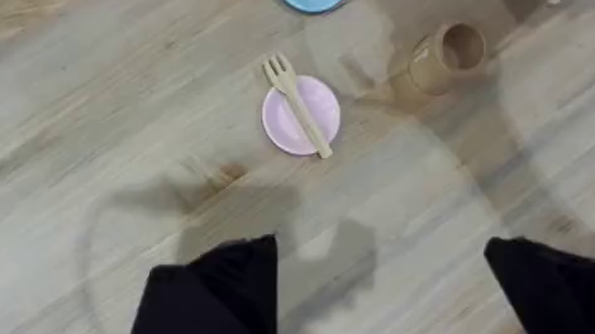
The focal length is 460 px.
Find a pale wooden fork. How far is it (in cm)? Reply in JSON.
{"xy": [279, 70], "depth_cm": 45.6}
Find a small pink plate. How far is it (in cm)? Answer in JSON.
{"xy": [282, 127], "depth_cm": 46.0}
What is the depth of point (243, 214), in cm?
45.6
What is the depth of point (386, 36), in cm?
48.7
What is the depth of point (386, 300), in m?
0.476
